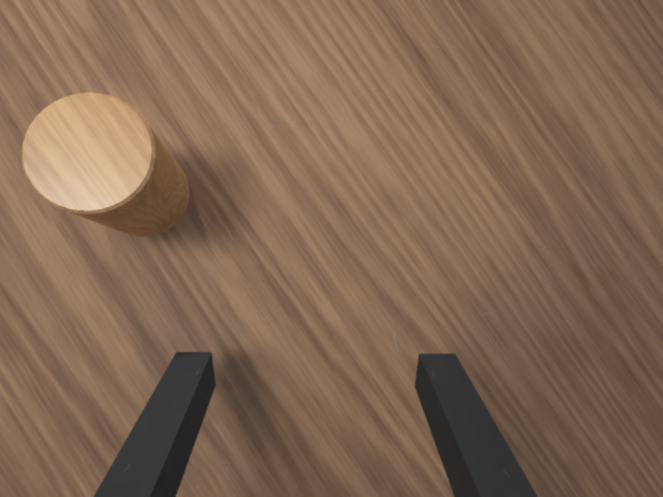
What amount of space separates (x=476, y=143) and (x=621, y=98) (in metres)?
0.092

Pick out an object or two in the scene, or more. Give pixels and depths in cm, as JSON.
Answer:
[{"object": "cylinder", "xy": [105, 165], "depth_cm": 10.5}]

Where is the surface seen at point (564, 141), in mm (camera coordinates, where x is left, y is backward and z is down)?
(-123, -196, -57)

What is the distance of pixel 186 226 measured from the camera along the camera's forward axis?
0.156m

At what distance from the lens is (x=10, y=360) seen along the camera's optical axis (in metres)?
0.138

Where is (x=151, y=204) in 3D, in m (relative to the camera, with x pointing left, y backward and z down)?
(0.064, -0.121, -0.016)

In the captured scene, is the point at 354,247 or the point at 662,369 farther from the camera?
the point at 662,369

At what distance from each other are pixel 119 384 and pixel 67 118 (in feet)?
0.352

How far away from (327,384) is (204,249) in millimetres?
84

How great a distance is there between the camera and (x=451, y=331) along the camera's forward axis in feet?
0.569

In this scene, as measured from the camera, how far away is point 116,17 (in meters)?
0.161

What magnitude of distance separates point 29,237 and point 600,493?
28.9 centimetres

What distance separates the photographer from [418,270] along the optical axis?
6.84 inches

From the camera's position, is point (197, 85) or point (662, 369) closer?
point (197, 85)

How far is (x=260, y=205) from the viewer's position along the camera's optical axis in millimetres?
164

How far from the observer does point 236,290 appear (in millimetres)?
157

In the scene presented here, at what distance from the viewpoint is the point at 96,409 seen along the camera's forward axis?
5.58 inches
